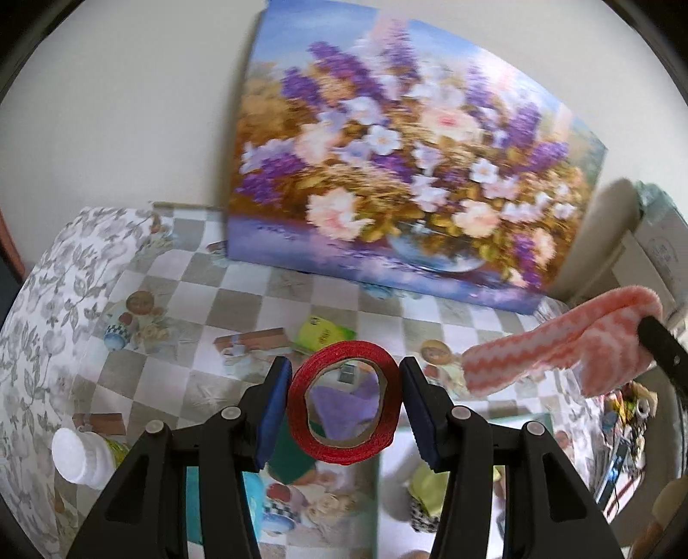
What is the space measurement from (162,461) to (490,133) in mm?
422

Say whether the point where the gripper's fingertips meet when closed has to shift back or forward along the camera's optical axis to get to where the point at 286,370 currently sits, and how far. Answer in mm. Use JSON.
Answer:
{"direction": "back", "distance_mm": 21}

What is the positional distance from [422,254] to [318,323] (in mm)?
184

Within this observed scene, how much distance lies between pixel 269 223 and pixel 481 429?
344 millimetres

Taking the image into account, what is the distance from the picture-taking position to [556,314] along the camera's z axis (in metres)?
0.481

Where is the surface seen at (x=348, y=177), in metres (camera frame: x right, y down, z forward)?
(0.006, -0.149, 0.310)

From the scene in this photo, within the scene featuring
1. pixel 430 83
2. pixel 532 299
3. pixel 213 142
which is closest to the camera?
pixel 430 83

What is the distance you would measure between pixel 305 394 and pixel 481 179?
35.2cm

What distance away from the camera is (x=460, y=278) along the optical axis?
398 millimetres

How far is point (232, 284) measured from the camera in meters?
0.352

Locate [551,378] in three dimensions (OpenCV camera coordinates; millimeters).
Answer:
(393, 157, 365)

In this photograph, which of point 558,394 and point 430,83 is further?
point 558,394

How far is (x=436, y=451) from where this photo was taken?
0.212 ft

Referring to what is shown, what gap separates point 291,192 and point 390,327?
0.227 meters

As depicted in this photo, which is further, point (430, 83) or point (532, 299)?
point (532, 299)

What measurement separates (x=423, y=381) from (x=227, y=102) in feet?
1.444

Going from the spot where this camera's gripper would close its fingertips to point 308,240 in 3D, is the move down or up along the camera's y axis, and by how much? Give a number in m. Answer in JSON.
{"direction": "up", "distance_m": 0.112}

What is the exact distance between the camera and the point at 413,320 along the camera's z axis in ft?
1.248

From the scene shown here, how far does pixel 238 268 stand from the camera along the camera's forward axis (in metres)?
0.371

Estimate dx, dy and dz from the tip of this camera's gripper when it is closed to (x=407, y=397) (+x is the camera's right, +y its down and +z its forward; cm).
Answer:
(2.7, 0.7, -2.9)

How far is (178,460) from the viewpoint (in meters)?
0.059

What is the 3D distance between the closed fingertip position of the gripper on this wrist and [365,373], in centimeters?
19.7

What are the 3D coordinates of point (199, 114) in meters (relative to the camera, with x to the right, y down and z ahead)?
(-0.230, -0.292, 0.303)

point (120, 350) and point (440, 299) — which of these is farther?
point (440, 299)

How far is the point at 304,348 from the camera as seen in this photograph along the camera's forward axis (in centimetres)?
30.2

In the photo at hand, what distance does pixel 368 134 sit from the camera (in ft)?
0.910

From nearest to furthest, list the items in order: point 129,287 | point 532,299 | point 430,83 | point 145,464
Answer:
1. point 145,464
2. point 430,83
3. point 129,287
4. point 532,299
